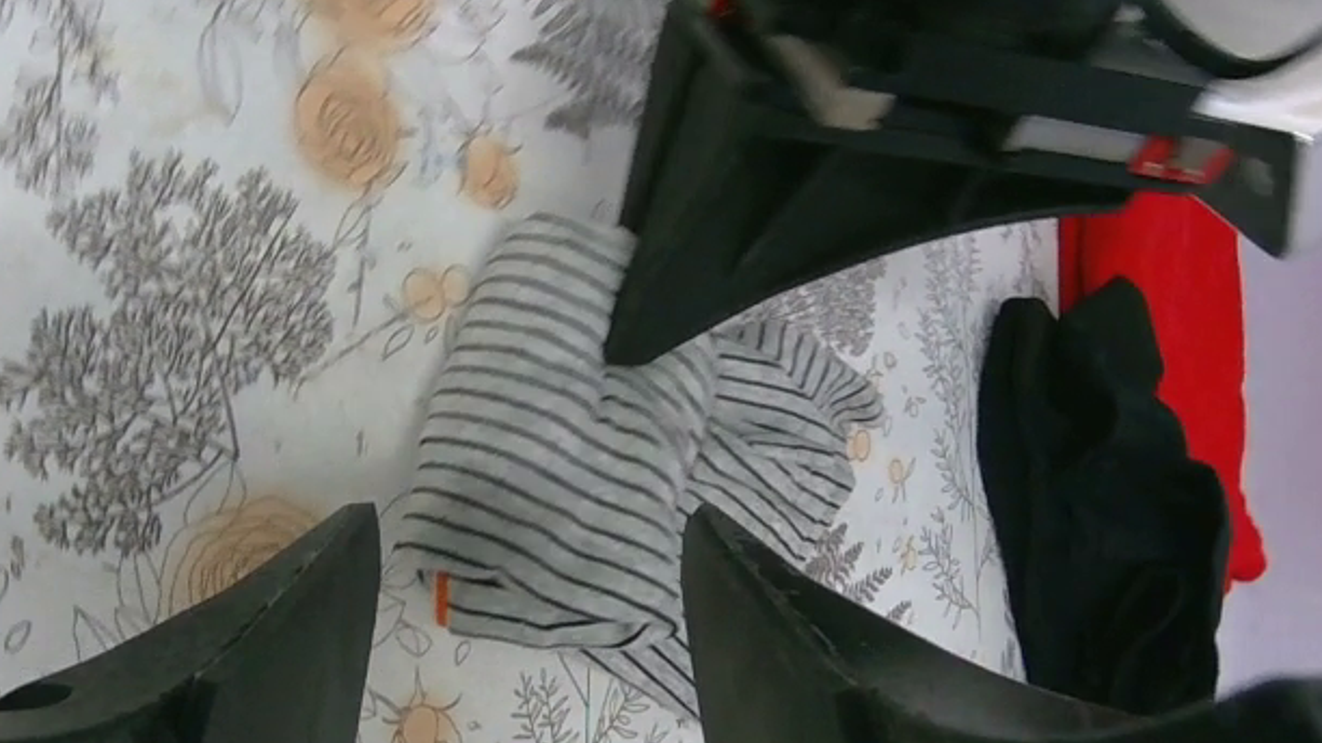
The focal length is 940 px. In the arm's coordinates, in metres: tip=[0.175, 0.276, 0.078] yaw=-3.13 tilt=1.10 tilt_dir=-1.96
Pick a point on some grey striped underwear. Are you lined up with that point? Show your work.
Grey striped underwear: pixel (579, 450)
Spot straight below the gripper: (328, 508)
Gap right in the image ≈ 0.056 m
Gap up in the image ≈ 0.013 m
Image right, in the arm's axes = (cos(yaw), sin(yaw)) = (cos(-3.13), sin(-3.13)) = (-1.000, -0.012)
Image up, in the arm's axes = (-sin(yaw), cos(yaw)) = (0.012, -1.000)
Move = gap right × image right + gap up × image up = 0.056 × (-1.000, -0.012) + 0.013 × (0.012, -1.000) = (-0.056, -0.014) m
New position = tip + move = (0.175, 0.276) + (-0.056, -0.014) = (0.119, 0.262) m
Distance to move = √((-0.056)² + (-0.014)²) = 0.058 m
Lined up (within 0.02 m)? 0.058 ≥ 0.02, so no
